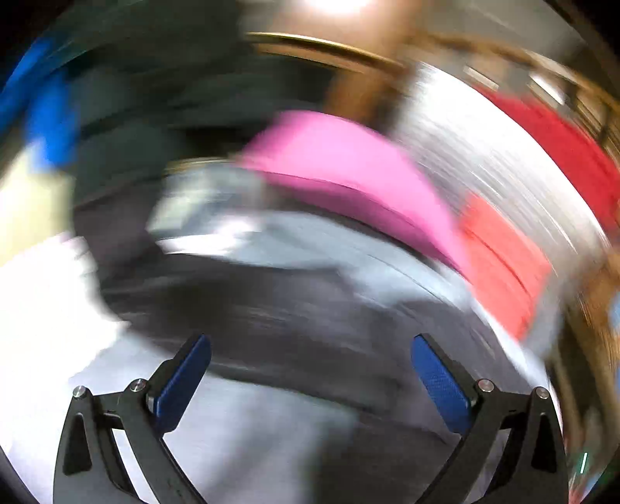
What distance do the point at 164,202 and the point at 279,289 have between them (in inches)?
8.83

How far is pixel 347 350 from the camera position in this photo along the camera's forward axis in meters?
0.267

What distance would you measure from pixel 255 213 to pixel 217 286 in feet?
0.705

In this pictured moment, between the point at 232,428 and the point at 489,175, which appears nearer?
the point at 232,428

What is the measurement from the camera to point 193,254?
0.306 metres

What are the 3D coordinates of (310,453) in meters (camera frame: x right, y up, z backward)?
(0.001, -0.172, -0.168)

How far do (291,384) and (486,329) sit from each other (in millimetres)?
465

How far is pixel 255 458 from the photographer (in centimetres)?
14.7

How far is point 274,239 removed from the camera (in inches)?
16.21

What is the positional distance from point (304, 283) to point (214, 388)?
0.634 ft

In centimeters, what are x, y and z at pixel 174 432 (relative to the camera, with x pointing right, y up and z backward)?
(-11.0, -13.5, -13.5)

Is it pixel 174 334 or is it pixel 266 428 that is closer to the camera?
pixel 266 428

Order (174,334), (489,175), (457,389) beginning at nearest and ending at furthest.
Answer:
(457,389) → (174,334) → (489,175)

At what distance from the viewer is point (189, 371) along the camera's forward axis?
7.9cm

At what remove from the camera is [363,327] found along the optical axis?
0.993 feet

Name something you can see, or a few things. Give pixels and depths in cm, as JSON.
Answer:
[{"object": "blurred dark jacket", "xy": [271, 310], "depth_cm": 28.3}]

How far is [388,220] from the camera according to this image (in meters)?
0.388

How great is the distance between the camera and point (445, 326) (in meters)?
0.358
